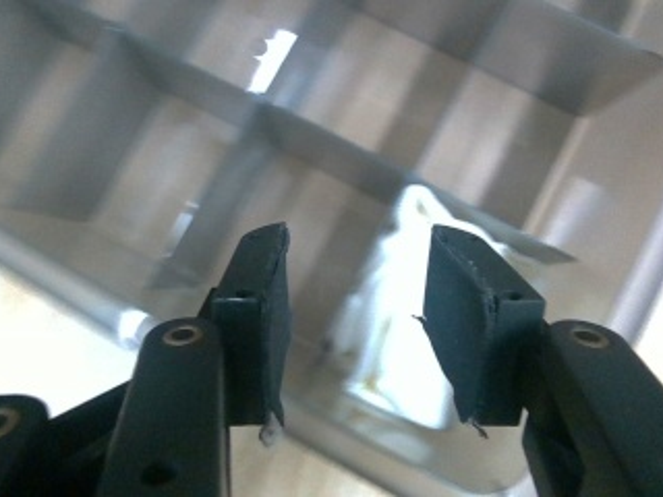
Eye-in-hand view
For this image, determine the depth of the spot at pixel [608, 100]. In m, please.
0.183 metres.
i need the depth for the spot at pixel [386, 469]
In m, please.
0.111 metres.
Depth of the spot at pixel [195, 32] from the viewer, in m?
0.212 metres.
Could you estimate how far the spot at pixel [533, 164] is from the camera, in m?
0.201 metres.
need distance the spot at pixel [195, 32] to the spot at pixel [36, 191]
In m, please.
0.107 metres.
